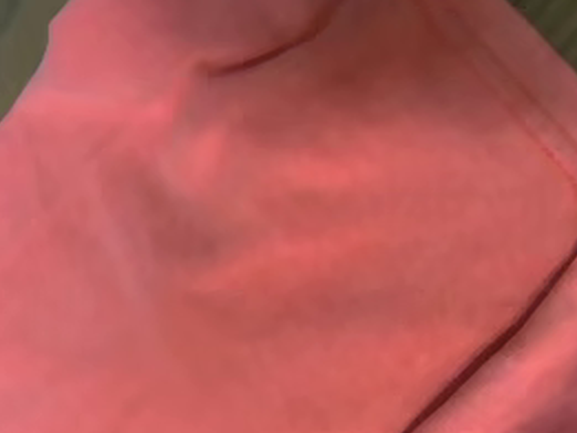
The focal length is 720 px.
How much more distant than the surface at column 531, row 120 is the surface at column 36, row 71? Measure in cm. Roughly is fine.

5 cm

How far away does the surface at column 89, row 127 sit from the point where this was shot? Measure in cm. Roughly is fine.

23 cm

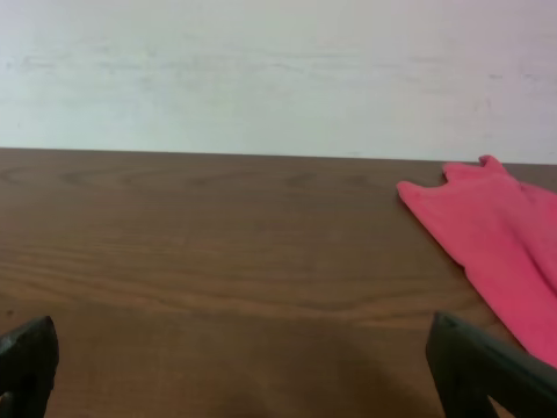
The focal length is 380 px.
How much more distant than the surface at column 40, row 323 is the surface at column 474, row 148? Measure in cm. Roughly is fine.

50 cm

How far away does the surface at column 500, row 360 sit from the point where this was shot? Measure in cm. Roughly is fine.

8 cm

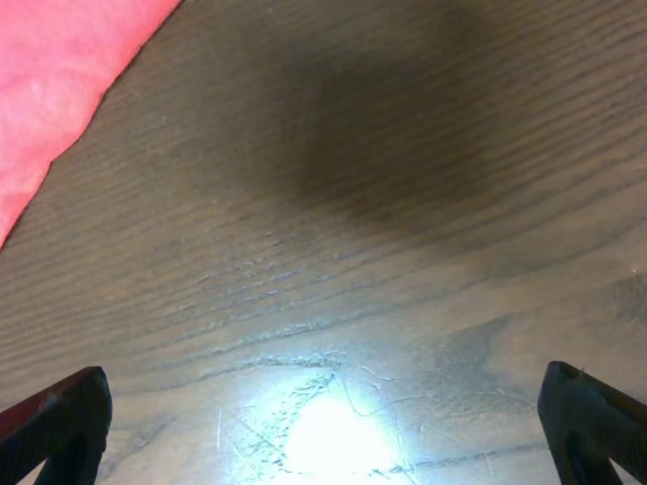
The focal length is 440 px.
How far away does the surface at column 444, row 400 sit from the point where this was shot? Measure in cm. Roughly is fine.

19 cm

